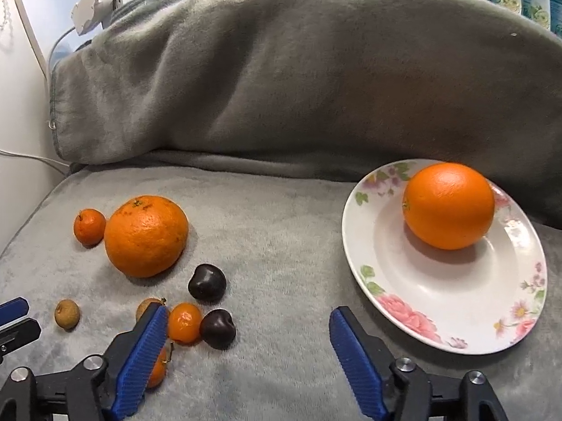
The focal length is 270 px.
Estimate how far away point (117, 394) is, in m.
0.062
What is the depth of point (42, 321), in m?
0.211
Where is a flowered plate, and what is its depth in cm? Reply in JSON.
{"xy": [422, 313], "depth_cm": 14.1}
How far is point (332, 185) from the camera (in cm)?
25.4
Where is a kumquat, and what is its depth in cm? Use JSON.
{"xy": [184, 323], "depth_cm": 17.3}
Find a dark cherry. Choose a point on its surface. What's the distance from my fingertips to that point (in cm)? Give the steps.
Where the fingertips would meet: at (248, 314), depth: about 12.9 cm
Dark cherry: at (217, 328), depth: about 16.6 cm
Ahead = object depth - fingertip depth = 16.6 - 12.9 = 3.7 cm
Right of the fingertips: about -1.9 cm
Down from the fingertips: about 2.0 cm
Distance = sqrt(ahead^2 + right^2 + down^2) = sqrt(3.7^2 + (-1.9)^2 + 2.0^2) = 4.6 cm
